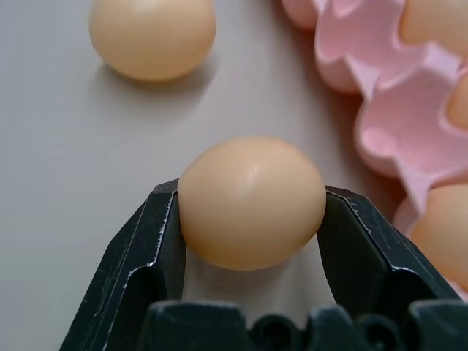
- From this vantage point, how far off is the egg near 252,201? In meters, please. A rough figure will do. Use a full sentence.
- The egg near 252,201 sits 0.07 meters from the camera.
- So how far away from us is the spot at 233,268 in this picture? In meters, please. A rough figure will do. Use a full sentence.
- The depth of the spot at 233,268 is 0.08 meters.
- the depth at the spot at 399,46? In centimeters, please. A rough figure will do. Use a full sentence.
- In this image, the depth of the spot at 399,46 is roughly 12 centimeters.
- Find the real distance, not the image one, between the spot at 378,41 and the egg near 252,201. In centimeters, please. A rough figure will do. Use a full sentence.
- The 3D distance between the spot at 378,41 and the egg near 252,201 comes to 10 centimeters.
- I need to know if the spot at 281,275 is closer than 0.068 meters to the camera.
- No.
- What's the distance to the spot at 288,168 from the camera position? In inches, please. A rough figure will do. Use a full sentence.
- The spot at 288,168 sits 3 inches from the camera.
